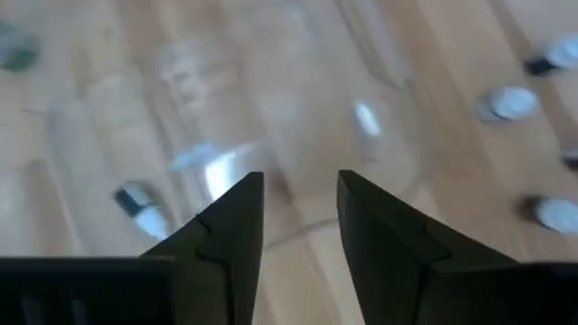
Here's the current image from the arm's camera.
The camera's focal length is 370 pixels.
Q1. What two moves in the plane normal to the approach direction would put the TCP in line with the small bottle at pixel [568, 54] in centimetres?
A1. 16.8 to the right, 2.0 up

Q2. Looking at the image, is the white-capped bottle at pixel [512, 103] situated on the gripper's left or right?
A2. right

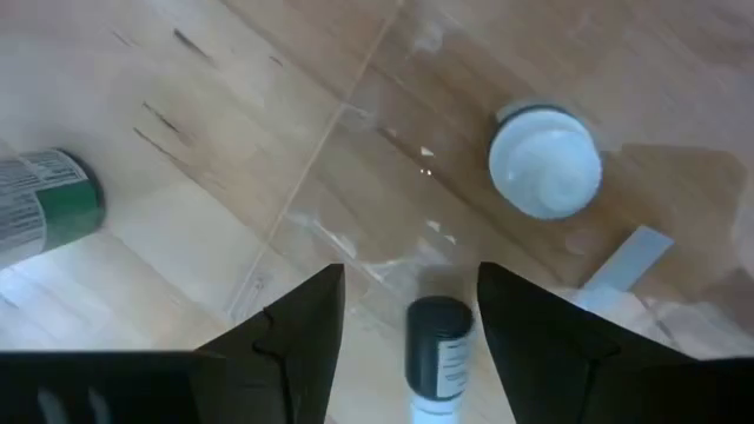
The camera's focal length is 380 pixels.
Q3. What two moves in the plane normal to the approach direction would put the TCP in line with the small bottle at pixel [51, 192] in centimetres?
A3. 11.9 to the left, 2.0 up

